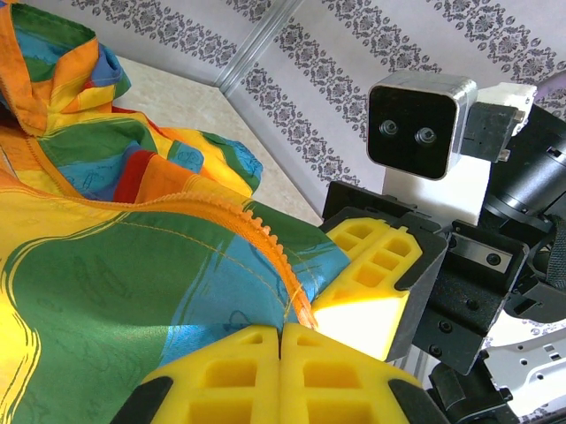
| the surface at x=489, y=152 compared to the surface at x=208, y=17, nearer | The surface at x=489, y=152 |
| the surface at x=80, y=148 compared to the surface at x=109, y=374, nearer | The surface at x=109, y=374 |
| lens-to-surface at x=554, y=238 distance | 217 mm |
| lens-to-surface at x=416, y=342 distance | 179 mm |
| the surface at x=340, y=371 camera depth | 72 mm |
